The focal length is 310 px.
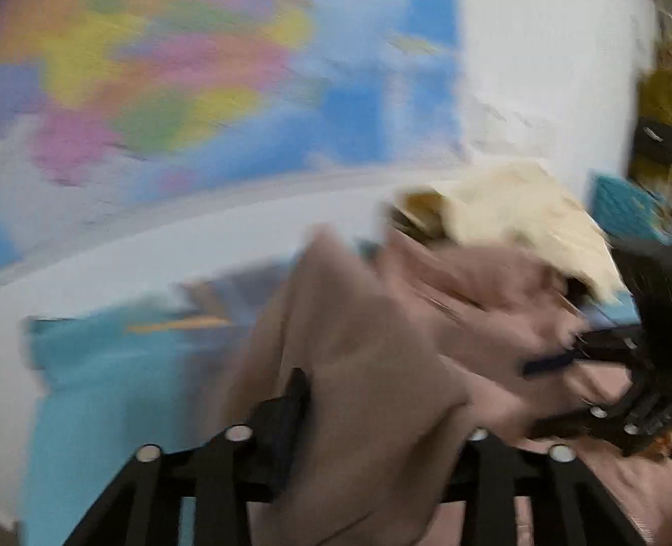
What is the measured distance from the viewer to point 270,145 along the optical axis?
0.345m

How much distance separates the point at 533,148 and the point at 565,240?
26.4 centimetres

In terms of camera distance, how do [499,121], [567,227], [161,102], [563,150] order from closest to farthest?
1. [161,102]
2. [567,227]
3. [499,121]
4. [563,150]

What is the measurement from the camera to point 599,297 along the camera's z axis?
337mm

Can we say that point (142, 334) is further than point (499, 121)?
No

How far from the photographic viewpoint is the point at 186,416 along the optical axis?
265 mm

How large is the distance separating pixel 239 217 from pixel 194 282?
0.334 ft

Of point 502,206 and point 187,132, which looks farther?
point 502,206

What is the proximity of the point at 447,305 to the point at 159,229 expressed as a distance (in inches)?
14.08

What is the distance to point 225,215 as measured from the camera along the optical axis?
1.188ft

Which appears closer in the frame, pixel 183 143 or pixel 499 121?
pixel 183 143

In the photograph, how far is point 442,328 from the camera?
32.7 cm

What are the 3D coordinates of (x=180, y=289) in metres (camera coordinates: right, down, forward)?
(-0.199, 0.018, 0.369)

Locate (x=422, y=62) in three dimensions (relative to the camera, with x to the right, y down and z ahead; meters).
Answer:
(0.115, -0.296, 0.355)

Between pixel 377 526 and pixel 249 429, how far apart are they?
4.4cm

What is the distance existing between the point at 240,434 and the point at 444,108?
1.565ft

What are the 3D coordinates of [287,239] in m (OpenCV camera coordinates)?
(-0.064, -0.044, 0.409)

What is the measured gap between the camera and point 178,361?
33.2 centimetres

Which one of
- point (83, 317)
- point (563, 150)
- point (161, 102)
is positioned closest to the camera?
point (161, 102)

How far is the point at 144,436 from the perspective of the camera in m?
0.242

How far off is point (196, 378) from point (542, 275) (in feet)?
1.400

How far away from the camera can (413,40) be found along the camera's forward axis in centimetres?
33.4

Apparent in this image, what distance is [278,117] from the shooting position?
1.090 ft
